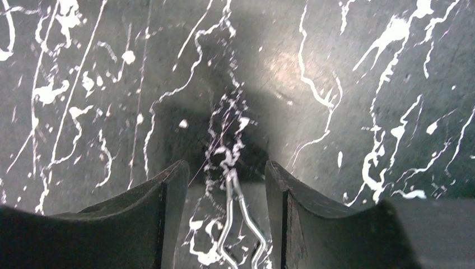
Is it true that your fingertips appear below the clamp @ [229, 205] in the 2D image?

No.

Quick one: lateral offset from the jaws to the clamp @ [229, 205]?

Right 0.2 centimeters.

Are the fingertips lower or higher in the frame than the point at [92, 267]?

Higher.

